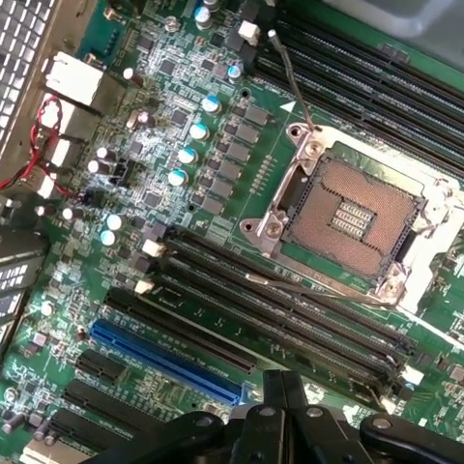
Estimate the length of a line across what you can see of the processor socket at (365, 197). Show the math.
True size ≈ 8.0 cm
Endpoints: (321, 285), (389, 150)
Size in pixels = √((389 - 321)² + (285 - 150)²) = 151 px
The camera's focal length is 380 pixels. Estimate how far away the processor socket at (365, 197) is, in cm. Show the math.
Distance from the camera = focal length · true size / size in pixels = 380 · 8.0 / 151 = 20.1 cm
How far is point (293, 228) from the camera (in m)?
0.204
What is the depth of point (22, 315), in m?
0.219
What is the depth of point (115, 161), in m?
0.206
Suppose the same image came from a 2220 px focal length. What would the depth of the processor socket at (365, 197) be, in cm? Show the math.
Distance from the camera = focal length · true size / size in pixels = 2220 · 8.0 / 151 = 117.6 cm
